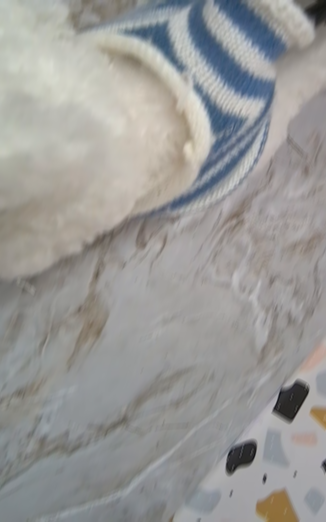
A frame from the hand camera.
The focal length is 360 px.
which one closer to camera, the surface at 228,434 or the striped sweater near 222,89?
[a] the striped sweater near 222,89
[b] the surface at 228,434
[a] the striped sweater near 222,89

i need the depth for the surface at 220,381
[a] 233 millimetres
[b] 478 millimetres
[b] 478 millimetres

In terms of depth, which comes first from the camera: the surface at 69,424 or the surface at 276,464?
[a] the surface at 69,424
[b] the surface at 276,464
[a] the surface at 69,424

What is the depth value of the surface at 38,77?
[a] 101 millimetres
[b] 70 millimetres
[a] 101 millimetres

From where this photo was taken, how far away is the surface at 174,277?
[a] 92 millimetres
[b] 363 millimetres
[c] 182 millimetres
[b] 363 millimetres

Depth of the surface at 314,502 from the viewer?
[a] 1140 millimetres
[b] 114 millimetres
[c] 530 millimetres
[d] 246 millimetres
[c] 530 millimetres

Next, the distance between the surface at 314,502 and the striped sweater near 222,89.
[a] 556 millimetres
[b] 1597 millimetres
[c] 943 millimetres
[a] 556 millimetres

